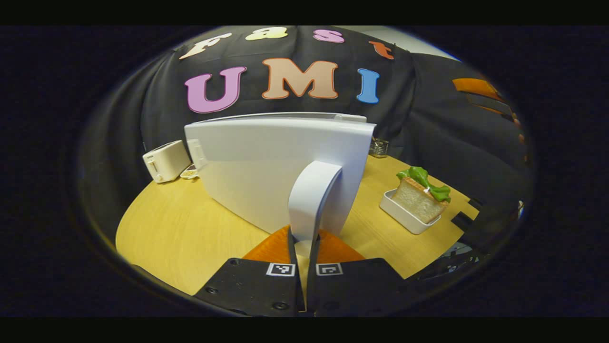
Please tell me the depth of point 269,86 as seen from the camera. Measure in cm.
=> 54.6
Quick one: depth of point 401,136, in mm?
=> 829
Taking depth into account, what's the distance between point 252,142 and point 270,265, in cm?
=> 11.9
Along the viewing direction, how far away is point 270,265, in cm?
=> 7.0
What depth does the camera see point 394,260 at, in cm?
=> 19.0
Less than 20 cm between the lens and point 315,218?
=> yep
